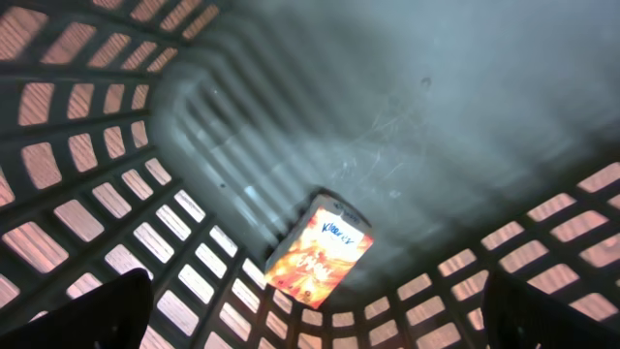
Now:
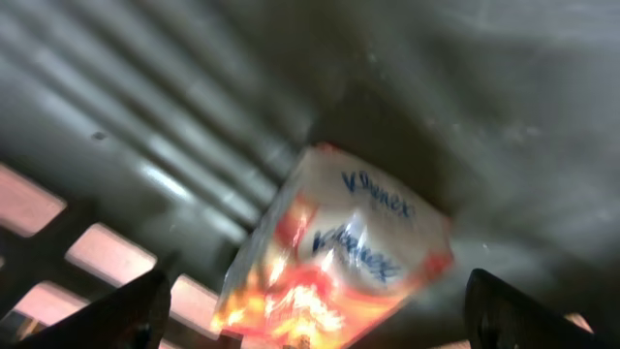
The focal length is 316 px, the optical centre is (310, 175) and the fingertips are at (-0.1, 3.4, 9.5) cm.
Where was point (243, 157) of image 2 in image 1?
[288, 199]
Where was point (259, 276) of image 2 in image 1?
[296, 246]
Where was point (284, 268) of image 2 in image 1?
[309, 241]
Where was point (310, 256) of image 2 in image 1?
[320, 235]
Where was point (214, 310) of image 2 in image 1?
[264, 274]
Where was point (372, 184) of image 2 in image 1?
[344, 208]
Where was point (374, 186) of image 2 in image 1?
[344, 209]
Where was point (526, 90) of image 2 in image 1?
[394, 179]
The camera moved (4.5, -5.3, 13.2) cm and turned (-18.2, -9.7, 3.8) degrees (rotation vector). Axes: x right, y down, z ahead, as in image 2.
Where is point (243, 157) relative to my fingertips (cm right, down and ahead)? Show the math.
Same point in image 1: (288, 199)
Lens distortion: small
With the camera's turn undone = (288, 199) rotated by (18.2, 9.7, -3.8) degrees = (340, 96)
Disparity in x = 340 - 243 = 97 px
Pixels from centre = 340 - 310 = 30 px
Depth = (focal length · move right - pixels from centre · move ahead) / disparity = (316 · 4.5 - 30 · 13.2) / 97 = (1422 - 396) / 97 = 1026 / 97 = 10.6 cm
Right of the camera = (x - centre x) · depth / focal length = (243 - 310) · 10.6 / 316 = -2.2 cm
Down from the camera = (y - centre y) · depth / focal length = (157 - 175) · 10.6 / 316 = -0.6 cm
From the fingertips = (right, down, depth) - fingertips = (-2.2, -0.6, 10.6) - (-0.1, 3.4, 9.5) = (-2.1, -4.0, 1.1) cm
Between the fingers? no
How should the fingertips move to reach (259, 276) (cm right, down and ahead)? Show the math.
Same point in image 1: (296, 246)
Lens distortion: small
With the camera's turn undone = (296, 246) rotated by (18.2, 9.7, -3.8) degrees = (351, 143)
Disparity in y = 143 - 276 = -133 px
Pixels from centre = 143 - 175 = -32 px
Depth = (focal length · move down - pixels from centre · move ahead) / disparity = (316 · (-5.3) - (-32) · 13.2) / (-133) = (-1674.8 - (-422.4)) / (-133) = -1252.4 / (-133) = 9.4 cm
Right of the camera = (x - centre x) · depth / focal length = (259 - 310) · 9.4 / 316 = -1.5 cm
Down from the camera = (y - centre y) · depth / focal length = (276 - 175) · 9.4 / 316 = 3.0 cm
From the fingertips = (right, down, depth) - fingertips = (-1.5, 3.0, 9.4) - (-0.1, 3.4, 9.5) = (-1.4, -0.4, -0.1) cm
Between the fingers? yes
